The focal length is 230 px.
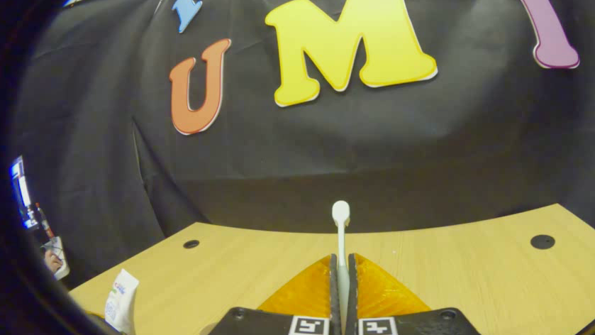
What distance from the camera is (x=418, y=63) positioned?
1.076 ft

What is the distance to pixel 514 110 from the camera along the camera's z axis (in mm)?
252

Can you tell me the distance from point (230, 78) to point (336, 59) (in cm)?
29.0

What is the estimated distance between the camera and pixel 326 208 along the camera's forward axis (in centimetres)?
50.5

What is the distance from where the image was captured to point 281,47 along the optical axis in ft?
1.504

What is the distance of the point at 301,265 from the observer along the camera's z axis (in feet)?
1.312

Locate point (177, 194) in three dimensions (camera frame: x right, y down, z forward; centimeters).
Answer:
(-44.7, 11.2, 74.7)

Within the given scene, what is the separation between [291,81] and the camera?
0.465 metres

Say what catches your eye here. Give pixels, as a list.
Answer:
- toothbrush (340, 228)

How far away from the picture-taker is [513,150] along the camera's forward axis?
276 millimetres

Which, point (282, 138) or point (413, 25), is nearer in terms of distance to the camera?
point (413, 25)

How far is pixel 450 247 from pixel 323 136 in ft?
1.162

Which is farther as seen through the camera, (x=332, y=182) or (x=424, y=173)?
(x=332, y=182)

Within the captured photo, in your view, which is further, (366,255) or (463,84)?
(366,255)

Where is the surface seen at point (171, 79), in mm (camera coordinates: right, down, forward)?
(-474, -337, 663)

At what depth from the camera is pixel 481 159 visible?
31.6 cm

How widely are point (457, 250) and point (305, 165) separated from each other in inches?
14.42

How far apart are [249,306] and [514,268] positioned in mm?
424
